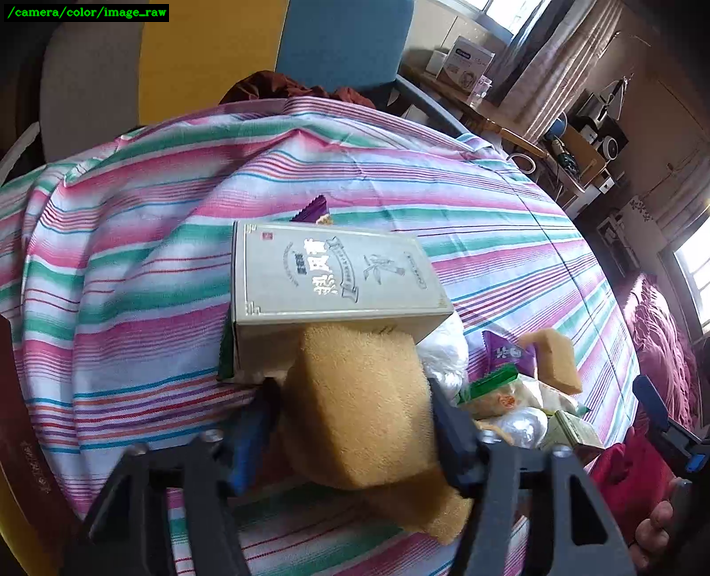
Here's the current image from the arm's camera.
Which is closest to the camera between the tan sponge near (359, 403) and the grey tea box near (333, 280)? The tan sponge
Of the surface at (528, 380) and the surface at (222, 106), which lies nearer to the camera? The surface at (528, 380)
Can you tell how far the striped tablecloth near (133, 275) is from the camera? 5.5 inches
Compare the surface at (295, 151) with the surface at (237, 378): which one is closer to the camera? The surface at (237, 378)
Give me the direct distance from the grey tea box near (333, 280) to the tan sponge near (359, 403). 1.9 inches
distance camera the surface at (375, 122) 12.1 inches
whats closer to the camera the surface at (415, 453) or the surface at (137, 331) The surface at (415, 453)
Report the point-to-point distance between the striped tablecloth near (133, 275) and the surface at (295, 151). 7.3 inches
